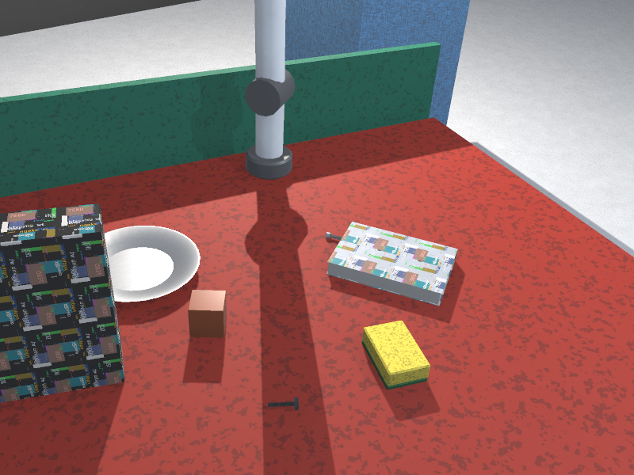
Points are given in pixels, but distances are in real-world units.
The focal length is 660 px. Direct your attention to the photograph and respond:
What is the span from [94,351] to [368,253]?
0.425m

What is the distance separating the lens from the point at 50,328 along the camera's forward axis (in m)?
0.722

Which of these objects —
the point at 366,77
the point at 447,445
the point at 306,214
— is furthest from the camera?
the point at 366,77

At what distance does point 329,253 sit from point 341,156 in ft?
1.052

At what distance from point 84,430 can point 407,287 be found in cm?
46.6

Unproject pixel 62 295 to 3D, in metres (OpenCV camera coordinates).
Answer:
(-0.269, 0.062, 0.702)

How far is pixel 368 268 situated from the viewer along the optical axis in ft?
3.186

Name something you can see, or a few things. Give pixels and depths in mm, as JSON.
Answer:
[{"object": "book", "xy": [393, 263], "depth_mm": 986}, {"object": "bolt", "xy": [285, 404], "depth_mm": 776}, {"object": "sponge", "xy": [395, 355], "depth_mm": 823}, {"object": "plate", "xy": [149, 261], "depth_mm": 985}]

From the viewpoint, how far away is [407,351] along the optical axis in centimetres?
82.9

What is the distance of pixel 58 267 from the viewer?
0.681 m

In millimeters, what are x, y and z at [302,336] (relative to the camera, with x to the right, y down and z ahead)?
(-19, 132, 881)

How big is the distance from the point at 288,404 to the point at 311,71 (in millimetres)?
735

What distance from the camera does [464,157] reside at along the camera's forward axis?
132.3 centimetres

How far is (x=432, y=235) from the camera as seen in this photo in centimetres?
109.2

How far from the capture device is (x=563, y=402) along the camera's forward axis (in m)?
0.814

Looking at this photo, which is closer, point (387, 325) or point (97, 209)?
point (97, 209)

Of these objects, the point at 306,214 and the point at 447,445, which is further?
the point at 306,214

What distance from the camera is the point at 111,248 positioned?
999 millimetres
